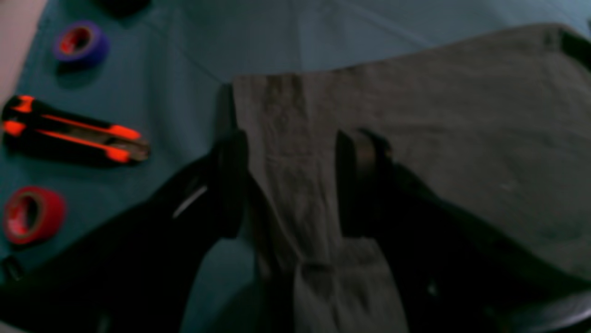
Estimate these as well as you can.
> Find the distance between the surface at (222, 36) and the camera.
269 millimeters.
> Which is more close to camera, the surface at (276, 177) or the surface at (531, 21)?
The surface at (276, 177).
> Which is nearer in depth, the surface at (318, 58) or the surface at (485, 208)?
The surface at (485, 208).
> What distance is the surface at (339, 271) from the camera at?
196 millimeters.
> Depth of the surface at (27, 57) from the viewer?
267 millimeters.
